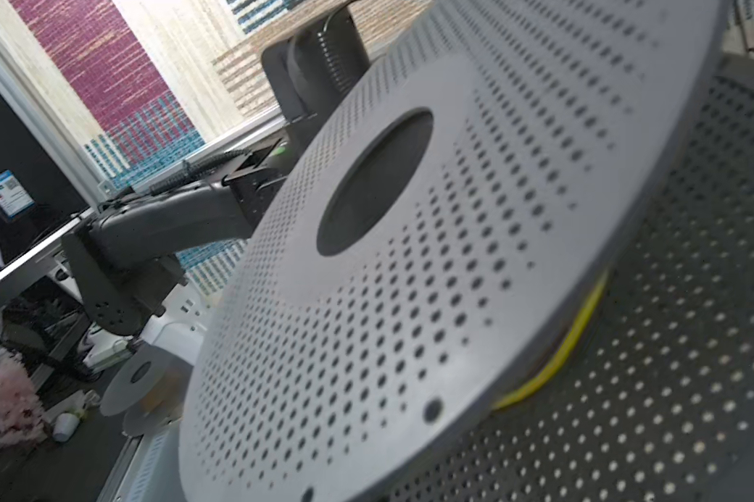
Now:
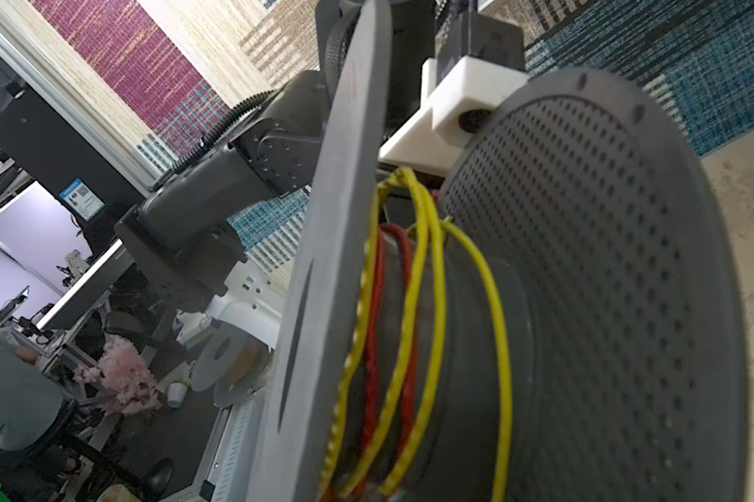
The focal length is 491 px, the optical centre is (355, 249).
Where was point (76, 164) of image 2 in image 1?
[10, 154]
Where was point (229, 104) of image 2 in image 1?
[192, 120]
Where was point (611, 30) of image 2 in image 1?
hidden
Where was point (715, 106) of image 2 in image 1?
hidden
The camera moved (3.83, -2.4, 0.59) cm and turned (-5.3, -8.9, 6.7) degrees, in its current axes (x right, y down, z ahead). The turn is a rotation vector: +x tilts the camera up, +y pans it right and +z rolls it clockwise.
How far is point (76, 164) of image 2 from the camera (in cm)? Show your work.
In image 1: (10, 154)
Lens distortion: small
Without the rotation = (10, 154) rotated by (5.3, 8.9, -6.7) degrees = (98, 151)
Shift in x = 98 − 76 = 22 px
Pixels from centre = 98 − 355 = -257 px
Depth = (focal length × move right − pixels from centre × move ahead) / shift = (491 × 3.83 − (-257) × 0.59) / 22 = (1880.53 − (-151.63)) / 22 = 2032.16 / 22 = 92.4 cm
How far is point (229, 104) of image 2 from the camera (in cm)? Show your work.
In image 1: (192, 120)
Lens distortion: small, but non-square pixels can throw off triangulation
Estimated depth ≈ 76.7 cm
